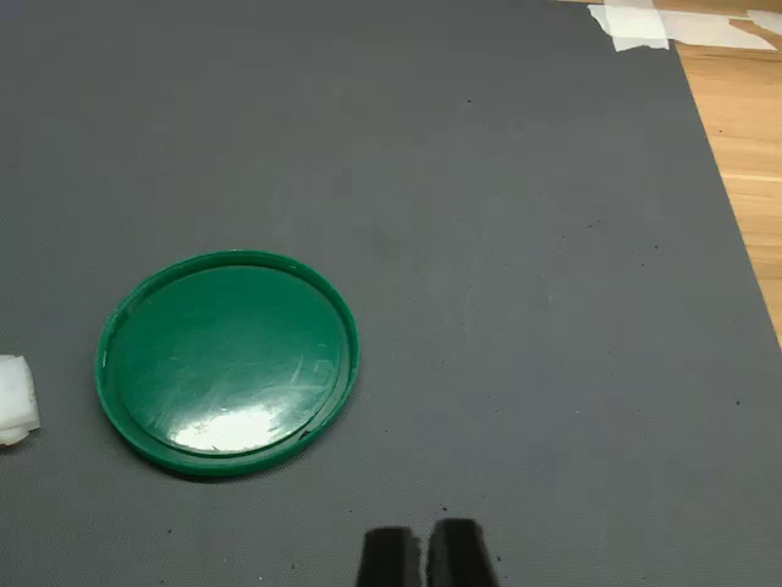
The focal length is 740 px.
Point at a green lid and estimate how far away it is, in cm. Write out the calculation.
Location: (226, 361)
Edges: (111, 420), (345, 303)
Span in pixels = sqrt((345 - 111)^2 + (420 - 303)^2) = 262 px
True span ≈ 8.5 cm
Distance from the camera = focal length * true span / span in pixels = 740 * 8.5 / 262 = 24.0 cm
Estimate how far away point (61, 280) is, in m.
0.27
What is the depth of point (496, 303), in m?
0.28
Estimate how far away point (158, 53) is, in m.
0.35
